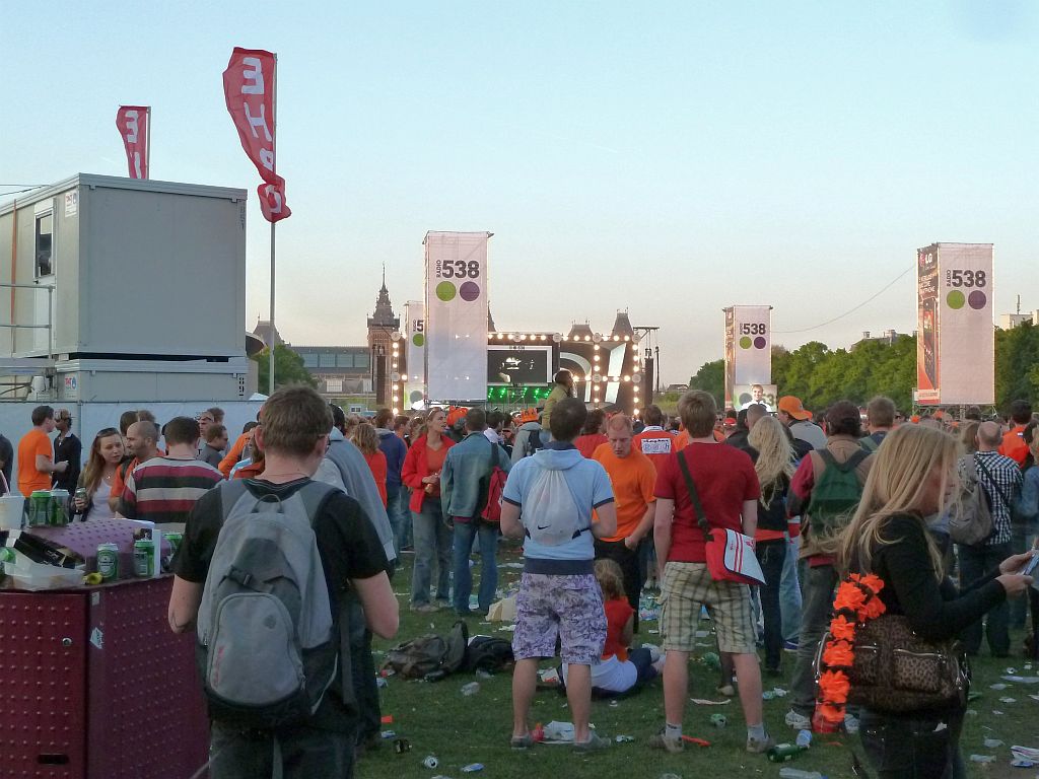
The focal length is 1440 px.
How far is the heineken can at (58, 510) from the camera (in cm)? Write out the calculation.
Edge pixels: (60, 490), (57, 527)
True span ≈ 11.9 cm
Apparent span = sqrt((60 - 57)^2 + (527 - 490)^2) = 37 px
Distance = focal length * true span / apparent span = 1440 * 11.9 / 37 = 463.1 cm
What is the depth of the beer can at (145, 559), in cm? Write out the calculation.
Edge pixels: (143, 540), (143, 577)
True span ≈ 12.5 cm
Apparent span = 577 - 540 = 37 px
Distance = focal length * true span / apparent span = 1440 * 12.5 / 37 = 486.5 cm
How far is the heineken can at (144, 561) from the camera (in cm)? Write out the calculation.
Edge pixels: (144, 538), (144, 577)
True span ≈ 12.9 cm
Apparent span = 577 - 538 = 39 px
Distance = focal length * true span / apparent span = 1440 * 12.9 / 39 = 476.3 cm
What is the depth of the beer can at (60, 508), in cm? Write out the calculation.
Edge pixels: (59, 490), (59, 527)
True span ≈ 11.8 cm
Apparent span = 527 - 490 = 37 px
Distance = focal length * true span / apparent span = 1440 * 11.8 / 37 = 459.2 cm
